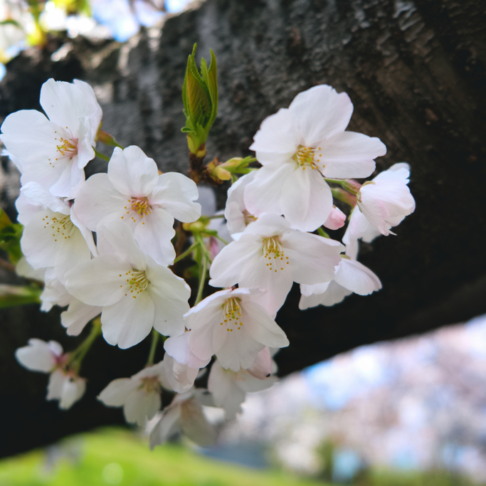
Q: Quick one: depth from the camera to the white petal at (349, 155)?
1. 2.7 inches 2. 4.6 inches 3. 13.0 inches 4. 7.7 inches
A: 2
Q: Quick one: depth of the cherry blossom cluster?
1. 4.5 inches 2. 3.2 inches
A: 1
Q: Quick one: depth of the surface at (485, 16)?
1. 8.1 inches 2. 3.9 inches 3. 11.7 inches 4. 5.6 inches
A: 4
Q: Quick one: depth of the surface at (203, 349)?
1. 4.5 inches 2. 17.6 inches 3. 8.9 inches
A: 1
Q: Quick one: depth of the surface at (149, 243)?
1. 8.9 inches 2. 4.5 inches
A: 2
